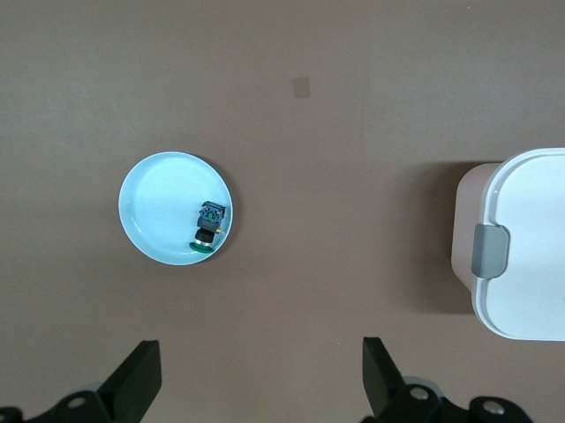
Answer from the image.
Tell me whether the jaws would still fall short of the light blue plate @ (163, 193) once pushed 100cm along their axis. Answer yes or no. No.
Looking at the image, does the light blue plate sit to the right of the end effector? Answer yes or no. No.
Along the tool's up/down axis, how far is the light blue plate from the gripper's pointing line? Offset is 6.3cm up.
